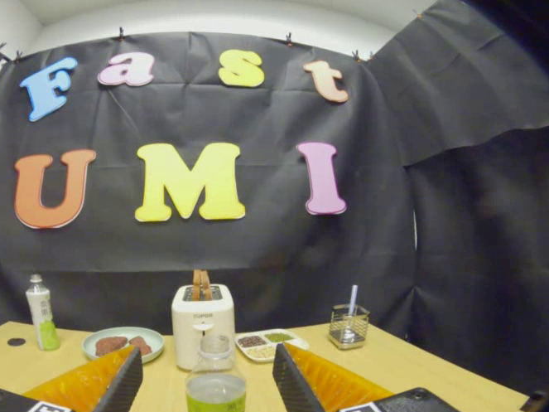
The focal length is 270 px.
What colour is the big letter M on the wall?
Yellow
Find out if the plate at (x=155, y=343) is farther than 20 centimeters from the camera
yes
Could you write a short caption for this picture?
A robot gripper faces a table of food and kitchen items beneath colourful letters on a black backdrop.
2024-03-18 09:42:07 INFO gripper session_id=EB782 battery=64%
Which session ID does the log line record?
The log line records session ID EB782.
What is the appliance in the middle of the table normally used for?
It is normally used for toasting slices of bread.
